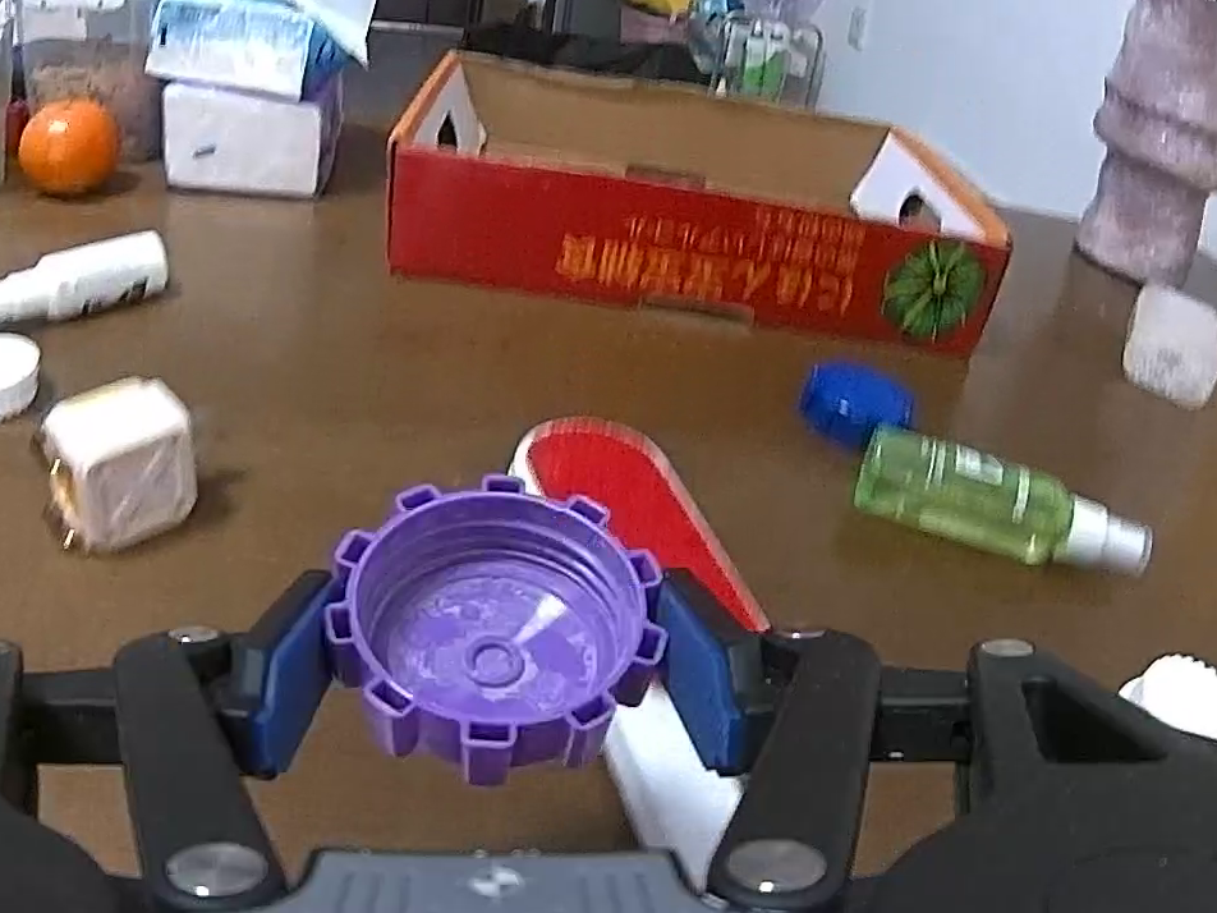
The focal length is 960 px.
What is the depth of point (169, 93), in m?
0.528
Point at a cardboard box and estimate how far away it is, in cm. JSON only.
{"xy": [551, 182], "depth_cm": 45.1}
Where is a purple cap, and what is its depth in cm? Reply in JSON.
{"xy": [494, 625], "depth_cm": 15.2}
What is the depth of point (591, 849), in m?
0.218
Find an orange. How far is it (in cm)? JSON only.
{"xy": [68, 147], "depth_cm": 51.7}
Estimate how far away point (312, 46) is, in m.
0.524
